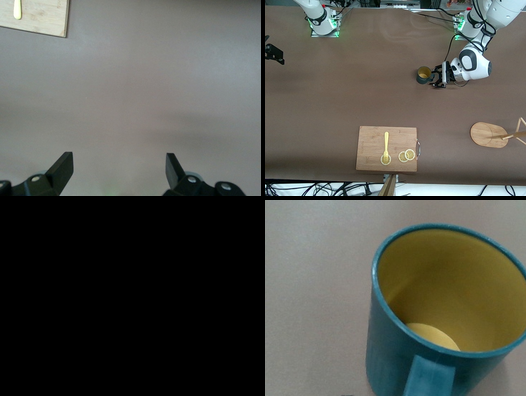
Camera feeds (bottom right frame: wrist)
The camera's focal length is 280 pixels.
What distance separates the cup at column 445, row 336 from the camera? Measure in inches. That's 8.2 inches.
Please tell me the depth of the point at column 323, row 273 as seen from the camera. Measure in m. Its depth is about 0.242 metres.
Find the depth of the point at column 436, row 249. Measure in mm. Close to 160 millimetres.
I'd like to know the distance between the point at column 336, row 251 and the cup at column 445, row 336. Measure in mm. Best guess: 127 millimetres.
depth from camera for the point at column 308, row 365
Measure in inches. About 7.4 inches.
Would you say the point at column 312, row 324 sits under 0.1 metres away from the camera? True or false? False.
